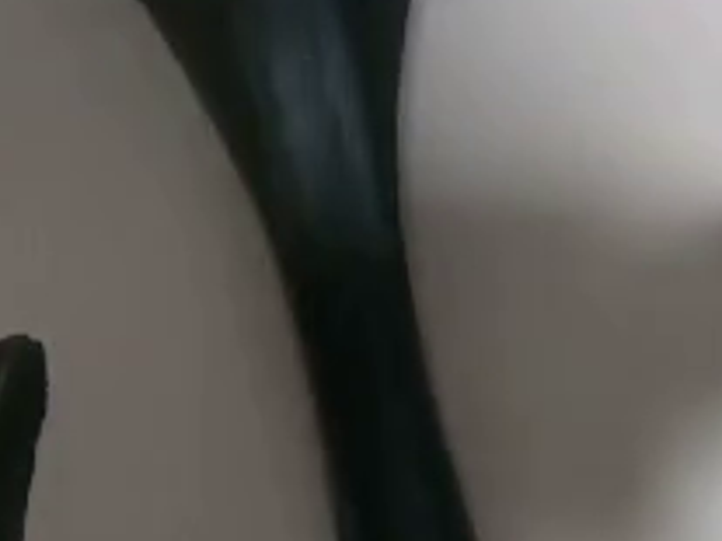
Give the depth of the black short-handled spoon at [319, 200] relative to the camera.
15.7 cm.
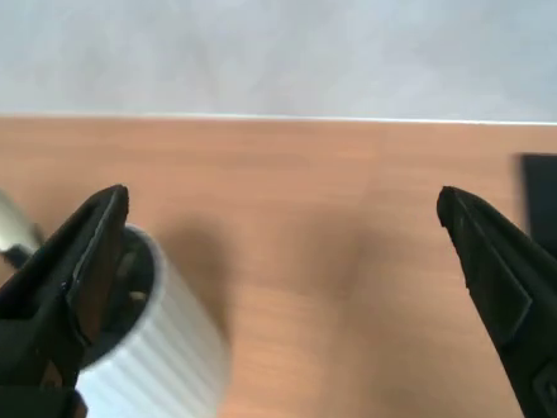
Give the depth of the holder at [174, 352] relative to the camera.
34.4 cm.
